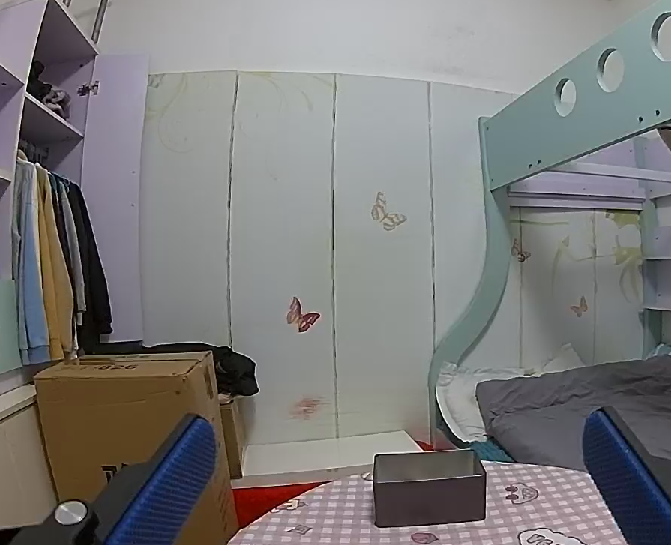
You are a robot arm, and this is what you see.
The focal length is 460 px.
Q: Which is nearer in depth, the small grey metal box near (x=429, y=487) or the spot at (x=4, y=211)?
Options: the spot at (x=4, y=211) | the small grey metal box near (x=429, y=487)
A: the small grey metal box near (x=429, y=487)
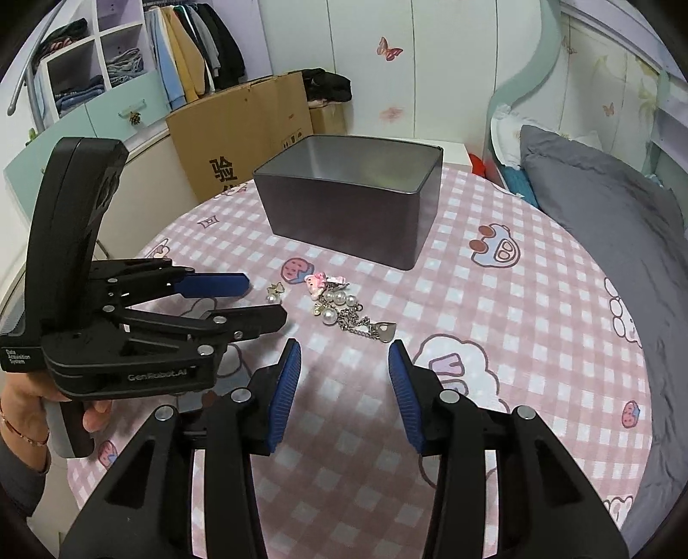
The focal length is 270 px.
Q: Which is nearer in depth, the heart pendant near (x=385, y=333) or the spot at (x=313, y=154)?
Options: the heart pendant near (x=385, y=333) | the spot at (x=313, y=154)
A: the heart pendant near (x=385, y=333)
